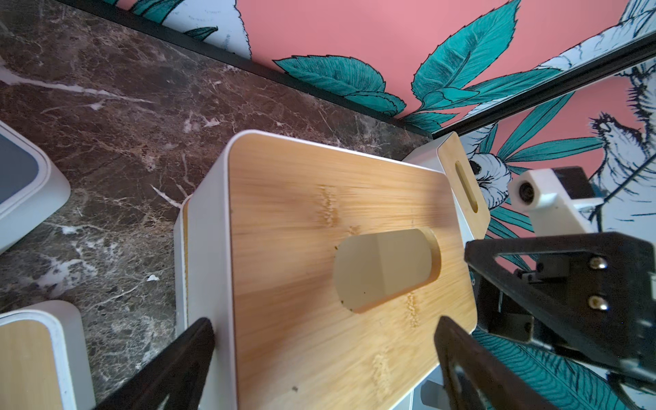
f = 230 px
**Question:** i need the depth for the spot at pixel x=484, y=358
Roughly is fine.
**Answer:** 70 millimeters

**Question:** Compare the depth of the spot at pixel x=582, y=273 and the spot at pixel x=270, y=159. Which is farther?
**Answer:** the spot at pixel x=582, y=273

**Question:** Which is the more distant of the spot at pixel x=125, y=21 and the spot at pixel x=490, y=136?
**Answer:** the spot at pixel x=490, y=136

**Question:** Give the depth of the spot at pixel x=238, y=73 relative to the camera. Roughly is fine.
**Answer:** 321 millimeters

